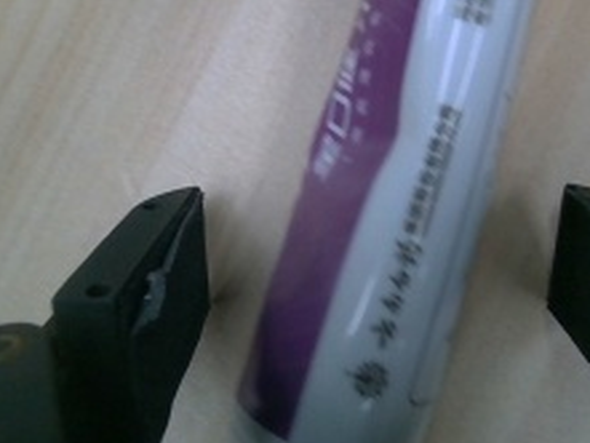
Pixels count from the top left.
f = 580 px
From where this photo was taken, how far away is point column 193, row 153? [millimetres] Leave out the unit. 114
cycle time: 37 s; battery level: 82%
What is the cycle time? 37 s
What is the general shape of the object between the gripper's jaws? It is long and narrow, like a tube.
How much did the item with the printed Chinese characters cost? The photo can't show that, so I can't tell what it cost.
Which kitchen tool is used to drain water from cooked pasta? A colander
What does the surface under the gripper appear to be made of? It appears to be made of light-coloured wood or a wood-look material.
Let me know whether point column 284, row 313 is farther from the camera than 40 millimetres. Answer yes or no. Yes.
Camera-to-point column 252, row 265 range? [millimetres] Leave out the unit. 113
